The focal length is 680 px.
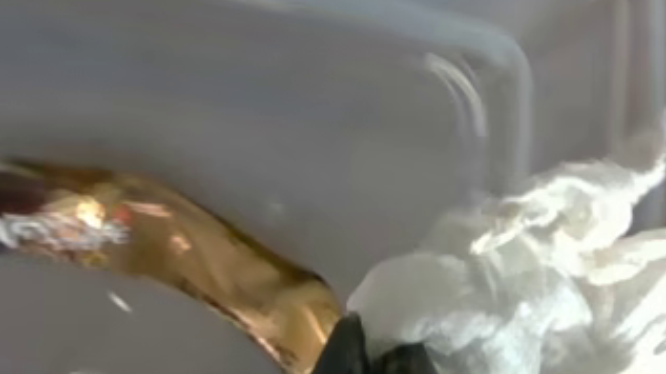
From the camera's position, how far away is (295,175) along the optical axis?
0.274 metres

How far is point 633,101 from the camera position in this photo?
186 mm

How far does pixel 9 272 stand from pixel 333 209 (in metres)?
0.119

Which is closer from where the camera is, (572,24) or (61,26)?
(572,24)

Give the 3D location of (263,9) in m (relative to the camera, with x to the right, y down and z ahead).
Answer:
(-0.029, -0.075, 0.283)

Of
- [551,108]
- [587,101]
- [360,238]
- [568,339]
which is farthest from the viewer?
[360,238]

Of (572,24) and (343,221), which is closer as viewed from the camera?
(572,24)

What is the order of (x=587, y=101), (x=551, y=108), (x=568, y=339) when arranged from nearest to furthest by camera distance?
(x=568, y=339), (x=587, y=101), (x=551, y=108)

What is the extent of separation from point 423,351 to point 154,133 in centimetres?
20.8

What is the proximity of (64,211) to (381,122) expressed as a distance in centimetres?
12.3

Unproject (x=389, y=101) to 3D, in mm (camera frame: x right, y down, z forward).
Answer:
(24, -36, 282)

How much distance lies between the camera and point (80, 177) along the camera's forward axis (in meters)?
0.253

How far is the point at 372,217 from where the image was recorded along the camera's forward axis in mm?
274

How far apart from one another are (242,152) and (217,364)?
0.079m

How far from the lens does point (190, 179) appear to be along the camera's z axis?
269mm

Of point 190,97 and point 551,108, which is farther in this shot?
point 190,97

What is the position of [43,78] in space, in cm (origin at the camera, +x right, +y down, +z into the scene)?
(-11.2, -4.3, 27.0)

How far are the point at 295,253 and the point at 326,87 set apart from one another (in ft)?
0.224

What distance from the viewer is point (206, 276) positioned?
24.0 centimetres

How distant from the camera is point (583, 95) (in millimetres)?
215

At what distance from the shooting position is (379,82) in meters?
0.283

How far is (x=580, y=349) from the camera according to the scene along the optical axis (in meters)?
0.104

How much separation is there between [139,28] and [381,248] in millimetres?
132
